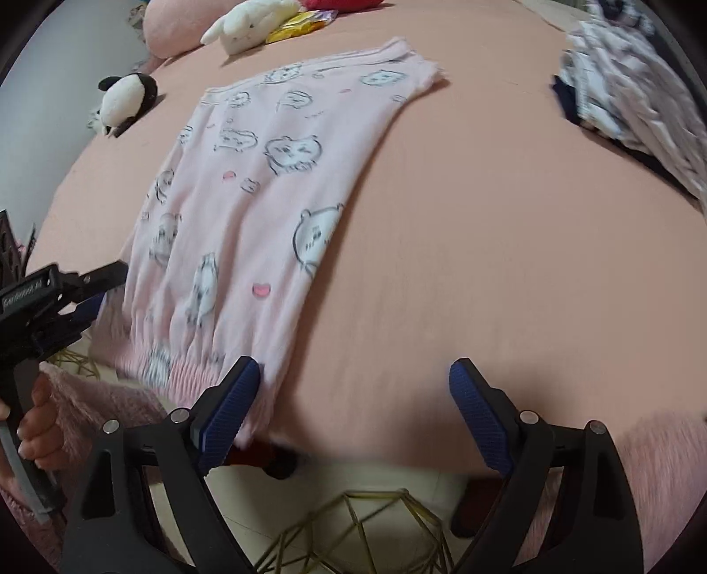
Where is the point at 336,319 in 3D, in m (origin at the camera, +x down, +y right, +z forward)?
(0.015, -0.008, 0.155)

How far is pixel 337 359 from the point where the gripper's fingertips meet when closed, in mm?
19

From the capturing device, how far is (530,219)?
0.493 feet

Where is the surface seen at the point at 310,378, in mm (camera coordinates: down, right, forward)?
(48, -22, 146)

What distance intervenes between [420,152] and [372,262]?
101 millimetres

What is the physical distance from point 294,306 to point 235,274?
46mm

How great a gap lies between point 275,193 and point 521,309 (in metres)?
0.171

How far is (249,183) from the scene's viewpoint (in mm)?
173

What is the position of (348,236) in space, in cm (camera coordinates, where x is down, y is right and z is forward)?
(-3.5, -0.2, 17.1)

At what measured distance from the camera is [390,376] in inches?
5.43

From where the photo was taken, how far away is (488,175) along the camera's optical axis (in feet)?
0.549

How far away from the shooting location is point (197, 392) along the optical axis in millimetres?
134

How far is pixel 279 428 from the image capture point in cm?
13.9

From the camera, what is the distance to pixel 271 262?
154 millimetres

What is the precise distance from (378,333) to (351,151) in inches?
4.98

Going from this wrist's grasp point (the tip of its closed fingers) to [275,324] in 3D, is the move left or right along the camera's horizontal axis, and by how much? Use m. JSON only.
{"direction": "left", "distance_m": 0.041}

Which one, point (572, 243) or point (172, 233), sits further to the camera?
point (172, 233)

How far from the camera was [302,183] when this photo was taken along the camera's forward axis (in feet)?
0.562

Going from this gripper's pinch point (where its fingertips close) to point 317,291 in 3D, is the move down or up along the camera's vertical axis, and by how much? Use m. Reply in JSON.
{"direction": "up", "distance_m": 0.037}

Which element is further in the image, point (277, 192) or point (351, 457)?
point (277, 192)

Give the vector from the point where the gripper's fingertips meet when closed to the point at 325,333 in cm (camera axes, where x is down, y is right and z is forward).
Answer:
(-1.3, -1.5, 2.4)

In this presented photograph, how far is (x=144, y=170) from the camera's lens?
28.5 cm

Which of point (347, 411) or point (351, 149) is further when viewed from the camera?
point (351, 149)

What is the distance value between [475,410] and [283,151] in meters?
0.204

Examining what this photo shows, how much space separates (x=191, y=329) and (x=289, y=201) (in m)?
0.102
